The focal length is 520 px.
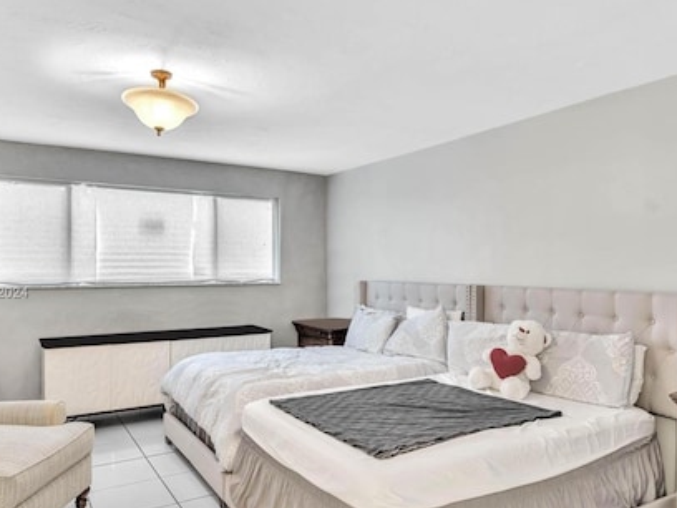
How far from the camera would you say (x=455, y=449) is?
2058 millimetres

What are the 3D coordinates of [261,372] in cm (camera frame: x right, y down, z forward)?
(-50, 78, 337)

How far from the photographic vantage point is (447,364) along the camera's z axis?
3.87 metres

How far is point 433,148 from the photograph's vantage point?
460 centimetres

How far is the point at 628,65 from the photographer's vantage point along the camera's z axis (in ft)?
9.15

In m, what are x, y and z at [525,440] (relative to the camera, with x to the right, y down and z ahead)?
(0.80, 0.80, 2.18)

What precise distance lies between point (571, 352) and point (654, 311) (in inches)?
19.1

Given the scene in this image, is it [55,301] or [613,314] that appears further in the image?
[55,301]

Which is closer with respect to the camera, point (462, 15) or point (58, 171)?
point (462, 15)

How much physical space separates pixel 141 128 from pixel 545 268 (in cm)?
319

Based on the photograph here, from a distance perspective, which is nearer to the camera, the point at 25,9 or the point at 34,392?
the point at 25,9

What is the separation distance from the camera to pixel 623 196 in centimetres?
315

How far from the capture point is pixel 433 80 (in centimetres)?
305

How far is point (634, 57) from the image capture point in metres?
2.68

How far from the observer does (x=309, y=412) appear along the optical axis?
8.49 ft

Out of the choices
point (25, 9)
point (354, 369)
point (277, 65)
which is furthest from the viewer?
point (354, 369)

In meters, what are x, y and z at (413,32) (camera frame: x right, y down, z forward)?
(0.34, -0.99, 2.44)

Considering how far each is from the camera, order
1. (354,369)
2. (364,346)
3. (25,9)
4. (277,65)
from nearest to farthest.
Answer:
(25,9) < (277,65) < (354,369) < (364,346)

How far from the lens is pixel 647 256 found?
300 centimetres

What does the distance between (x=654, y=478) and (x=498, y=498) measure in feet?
3.97

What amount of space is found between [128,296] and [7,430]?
93.6 inches

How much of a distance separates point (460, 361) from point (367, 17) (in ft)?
7.41

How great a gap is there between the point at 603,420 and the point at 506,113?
2116mm
